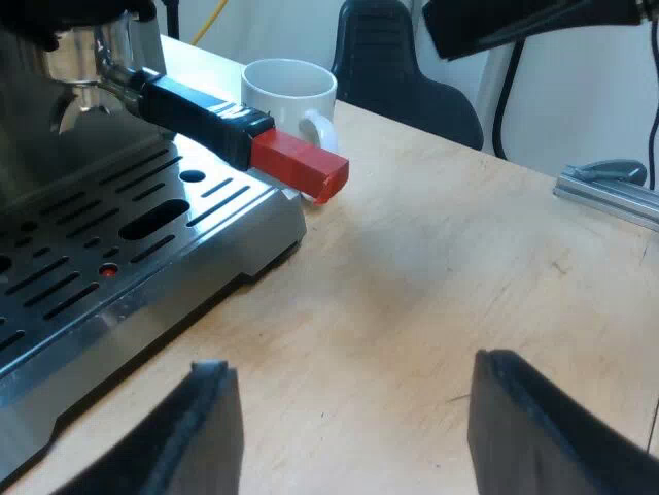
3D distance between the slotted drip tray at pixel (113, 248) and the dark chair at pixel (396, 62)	88 cm
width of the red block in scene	2 cm
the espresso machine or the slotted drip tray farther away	The slotted drip tray
